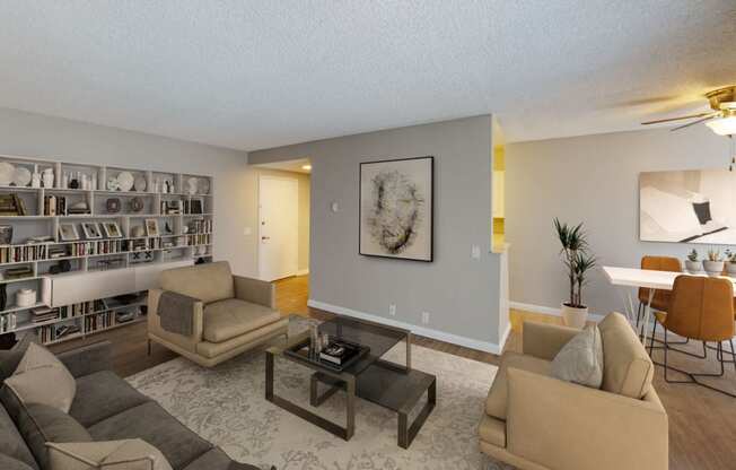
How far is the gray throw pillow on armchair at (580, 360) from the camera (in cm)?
155.9
